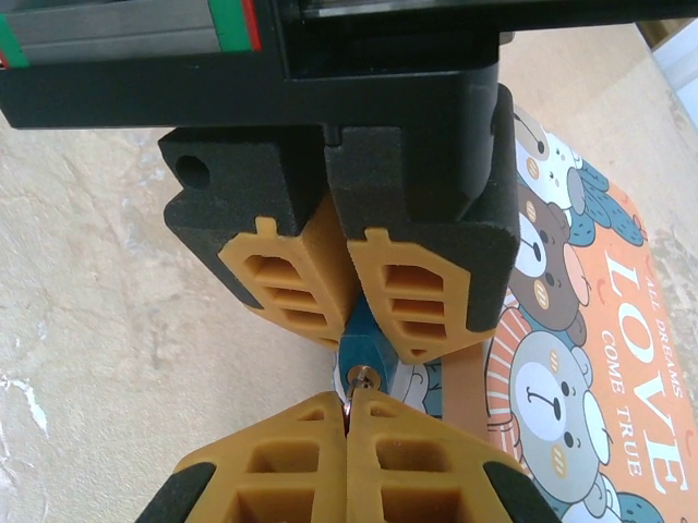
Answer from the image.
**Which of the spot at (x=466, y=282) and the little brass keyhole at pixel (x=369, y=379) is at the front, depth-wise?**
spot at (x=466, y=282)

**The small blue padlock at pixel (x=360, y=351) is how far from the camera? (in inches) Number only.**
3.8

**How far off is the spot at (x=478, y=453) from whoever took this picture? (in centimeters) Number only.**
6.6

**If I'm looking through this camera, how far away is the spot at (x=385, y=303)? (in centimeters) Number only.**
8.4

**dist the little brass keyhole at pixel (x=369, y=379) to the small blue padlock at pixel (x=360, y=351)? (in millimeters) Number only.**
7

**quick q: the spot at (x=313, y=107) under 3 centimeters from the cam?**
nope

